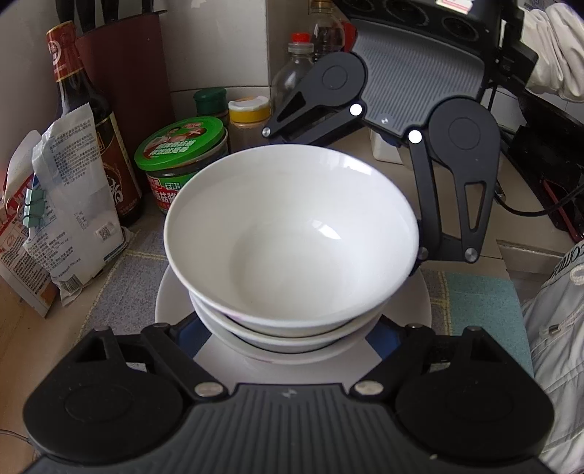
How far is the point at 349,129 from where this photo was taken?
6.10 inches

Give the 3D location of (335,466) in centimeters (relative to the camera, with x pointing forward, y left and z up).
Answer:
(3.5, -0.8, -3.9)

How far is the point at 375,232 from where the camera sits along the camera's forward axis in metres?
0.132

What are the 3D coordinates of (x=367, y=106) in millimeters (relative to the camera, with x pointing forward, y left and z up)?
(137, -45, 79)

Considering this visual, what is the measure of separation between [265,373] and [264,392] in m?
0.113

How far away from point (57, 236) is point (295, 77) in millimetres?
289

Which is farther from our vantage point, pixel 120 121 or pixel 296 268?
pixel 120 121

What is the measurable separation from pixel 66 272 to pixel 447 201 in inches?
16.81

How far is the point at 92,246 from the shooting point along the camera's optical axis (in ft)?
0.672

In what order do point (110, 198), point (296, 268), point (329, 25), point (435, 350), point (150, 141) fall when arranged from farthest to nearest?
point (329, 25), point (150, 141), point (110, 198), point (296, 268), point (435, 350)

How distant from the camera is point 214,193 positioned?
0.434ft

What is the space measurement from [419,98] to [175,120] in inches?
12.62

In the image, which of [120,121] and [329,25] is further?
[329,25]

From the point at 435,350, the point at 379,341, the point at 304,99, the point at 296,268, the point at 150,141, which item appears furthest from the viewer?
the point at 150,141

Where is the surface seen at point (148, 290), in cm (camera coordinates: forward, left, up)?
(21.4, 12.4, -4.1)

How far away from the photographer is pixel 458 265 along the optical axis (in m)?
0.228

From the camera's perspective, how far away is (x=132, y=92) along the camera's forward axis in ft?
0.756

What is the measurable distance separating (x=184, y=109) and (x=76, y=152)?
0.597 feet

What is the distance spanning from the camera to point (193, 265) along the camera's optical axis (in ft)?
0.353

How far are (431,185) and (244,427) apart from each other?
13.2 centimetres

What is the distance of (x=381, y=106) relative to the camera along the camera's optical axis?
133 millimetres

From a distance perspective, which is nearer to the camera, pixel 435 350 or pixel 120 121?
pixel 435 350

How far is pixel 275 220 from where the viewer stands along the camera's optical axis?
0.502 feet
